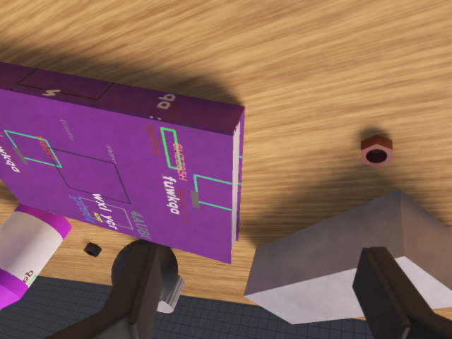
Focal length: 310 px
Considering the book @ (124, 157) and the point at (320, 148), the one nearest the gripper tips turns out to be the point at (320, 148).
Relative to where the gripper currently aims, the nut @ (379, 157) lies 2.4 in to the right and 0.3 in up.
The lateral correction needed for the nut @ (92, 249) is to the left.
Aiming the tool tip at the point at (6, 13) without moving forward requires 4.7 in to the left and 2.6 in up.
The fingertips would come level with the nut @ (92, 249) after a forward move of 7.5 in.
